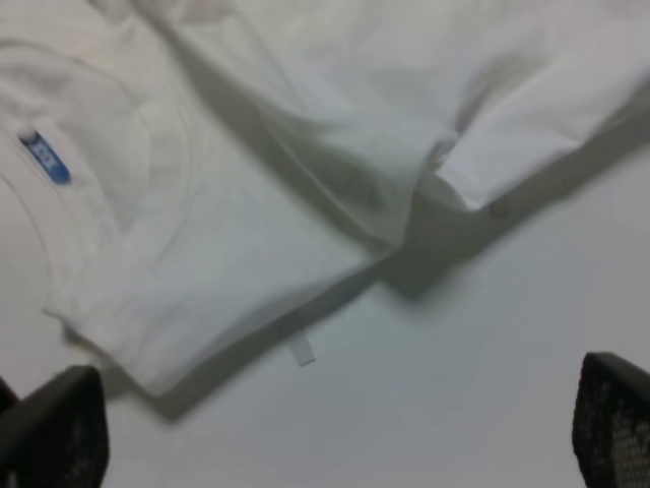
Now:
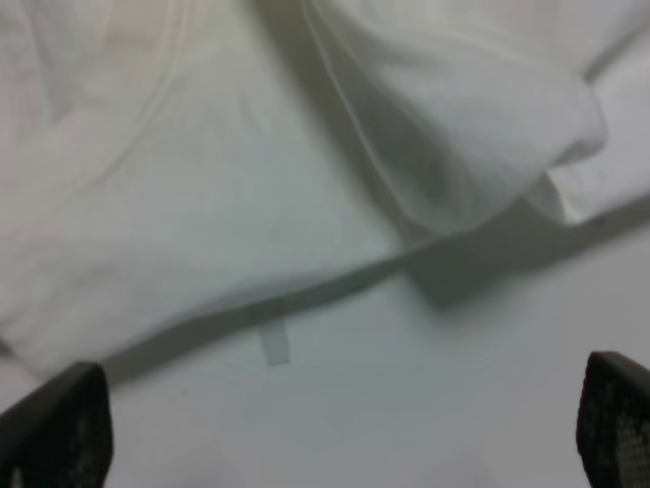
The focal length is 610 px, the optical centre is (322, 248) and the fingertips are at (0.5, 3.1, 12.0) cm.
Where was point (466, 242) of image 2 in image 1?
[417, 248]
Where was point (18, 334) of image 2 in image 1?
[127, 360]
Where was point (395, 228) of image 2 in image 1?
[361, 245]
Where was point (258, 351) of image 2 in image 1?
[290, 359]
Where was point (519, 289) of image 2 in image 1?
[463, 274]
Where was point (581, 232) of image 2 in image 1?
[493, 225]
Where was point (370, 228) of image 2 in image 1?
[345, 249]
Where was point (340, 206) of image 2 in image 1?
[321, 239]
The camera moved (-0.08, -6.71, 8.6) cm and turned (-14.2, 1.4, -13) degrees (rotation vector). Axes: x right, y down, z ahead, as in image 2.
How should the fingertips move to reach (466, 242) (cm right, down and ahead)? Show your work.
Same point in image 1: (417, 248)
Lens distortion: small
With the camera's turn undone = (417, 248) rotated by (14.2, -1.4, 13) degrees = (419, 116)
Parallax in y = 116 - 242 = -126 px
Pixels from centre = 116 - 248 = -132 px
Depth = (focal length · move down - pixels from centre · move ahead) / parallax = (610 · (-6.71) - (-132) · 8.6) / (-126) = (-4093.1 - (-1135.2)) / (-126) = -2957.9 / (-126) = 23.5 cm
Right of the camera = (x - centre x) · depth / focal length = (466 - 322) · 23.5 / 610 = 5.5 cm
Down from the camera = (y - centre y) · depth / focal length = (242 - 248) · 23.5 / 610 = -0.2 cm
Offset = (right, down, depth) - fingertips = (5.5, -0.2, 23.5) - (0.5, 3.1, 12.0) = (5.0, -3.3, 11.5) cm
Between the fingers? no
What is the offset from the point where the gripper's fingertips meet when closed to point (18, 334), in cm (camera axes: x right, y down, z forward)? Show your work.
Same point in image 1: (127, 360)
Lens distortion: small
With the camera's turn undone = (127, 360) rotated by (14.2, -1.4, 13) degrees = (108, 161)
Parallax in y = 161 - 334 = -173 px
Pixels from centre = 161 - 248 = -87 px
Depth = (focal length · move down - pixels from centre · move ahead) / parallax = (610 · (-6.71) - (-87) · 8.6) / (-173) = (-4093.1 - (-748.2)) / (-173) = -3344.9 / (-173) = 19.3 cm
Right of the camera = (x - centre x) · depth / focal length = (18 - 322) · 19.3 / 610 = -9.6 cm
Down from the camera = (y - centre y) · depth / focal length = (334 - 248) · 19.3 / 610 = 2.7 cm
Offset = (right, down, depth) - fingertips = (-9.6, 2.7, 19.3) - (0.5, 3.1, 12.0) = (-10.1, -0.4, 7.3) cm
Between the fingers? no
